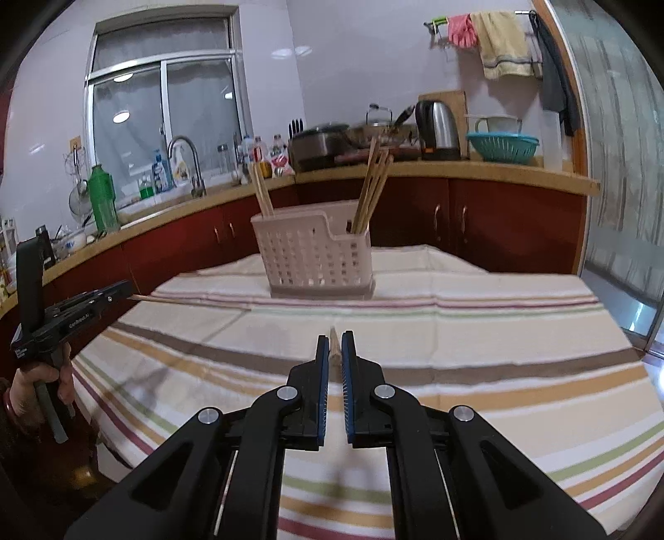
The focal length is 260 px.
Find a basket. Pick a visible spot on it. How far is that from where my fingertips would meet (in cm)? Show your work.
Where the fingertips would meet: pixel (335, 350), depth ≈ 12.9 cm
Basket: pixel (310, 256), depth ≈ 38.4 cm
Forward = object depth − fingertip depth = 38.4 − 12.9 = 25.5 cm
Right of the fingertips ≈ -3.6 cm
Down from the fingertips ≈ -7.3 cm
Distance = √(forward² + right² + down²) = √(25.5² + (-3.6)² + (-7.3)²) = 26.8 cm
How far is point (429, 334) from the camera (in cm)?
29.4
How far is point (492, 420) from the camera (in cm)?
16.8
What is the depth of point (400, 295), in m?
0.389
